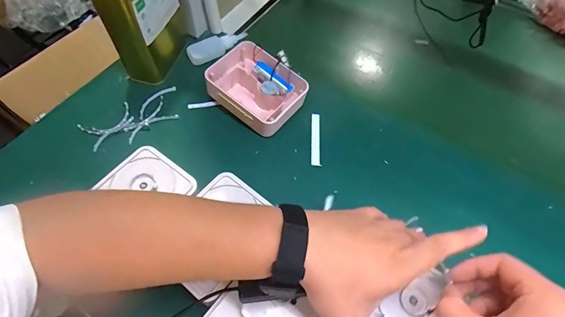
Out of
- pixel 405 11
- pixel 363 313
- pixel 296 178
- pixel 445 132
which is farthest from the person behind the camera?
pixel 445 132

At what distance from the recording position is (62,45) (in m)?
1.024

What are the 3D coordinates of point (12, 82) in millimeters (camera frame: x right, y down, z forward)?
(-815, -229, 993)

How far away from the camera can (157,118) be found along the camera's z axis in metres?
0.487

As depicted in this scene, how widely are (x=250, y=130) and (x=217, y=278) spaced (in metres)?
0.246

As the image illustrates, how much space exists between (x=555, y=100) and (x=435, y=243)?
27.78 inches

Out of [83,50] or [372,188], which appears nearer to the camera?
[372,188]

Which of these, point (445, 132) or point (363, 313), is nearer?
point (363, 313)

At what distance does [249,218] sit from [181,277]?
0.252 ft

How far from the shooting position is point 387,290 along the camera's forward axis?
0.941 ft

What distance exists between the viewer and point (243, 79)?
48.9 centimetres

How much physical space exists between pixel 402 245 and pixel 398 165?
0.192 m

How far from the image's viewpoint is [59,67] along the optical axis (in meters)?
1.074

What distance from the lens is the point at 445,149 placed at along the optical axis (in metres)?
0.487

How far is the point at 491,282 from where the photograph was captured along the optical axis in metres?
0.318

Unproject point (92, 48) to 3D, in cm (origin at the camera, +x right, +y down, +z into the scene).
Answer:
(-63.3, -36.7, 109.7)

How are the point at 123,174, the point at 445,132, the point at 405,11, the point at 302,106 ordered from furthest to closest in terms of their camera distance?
1. the point at 445,132
2. the point at 405,11
3. the point at 302,106
4. the point at 123,174

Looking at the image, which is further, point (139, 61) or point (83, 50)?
point (83, 50)

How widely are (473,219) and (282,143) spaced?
284 mm

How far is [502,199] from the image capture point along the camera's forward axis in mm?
452

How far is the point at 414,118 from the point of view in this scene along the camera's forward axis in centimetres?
89.6

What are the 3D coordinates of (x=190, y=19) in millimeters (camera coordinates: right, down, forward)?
(-149, -225, 532)

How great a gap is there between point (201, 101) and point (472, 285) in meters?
0.423
